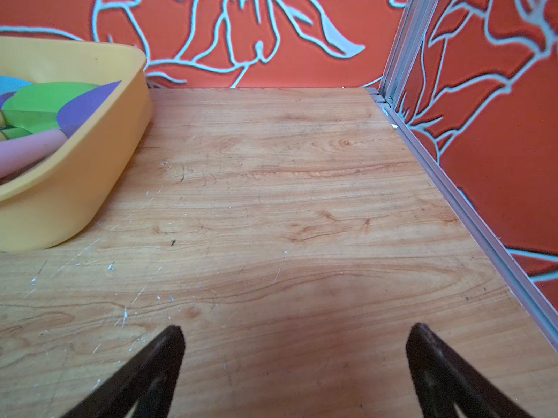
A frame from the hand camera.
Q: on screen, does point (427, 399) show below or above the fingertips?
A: below
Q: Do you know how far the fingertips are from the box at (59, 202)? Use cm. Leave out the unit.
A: 20
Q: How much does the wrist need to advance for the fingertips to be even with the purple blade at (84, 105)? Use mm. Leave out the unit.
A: 201
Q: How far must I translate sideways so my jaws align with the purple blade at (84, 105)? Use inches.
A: left by 9
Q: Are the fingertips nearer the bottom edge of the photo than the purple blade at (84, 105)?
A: yes
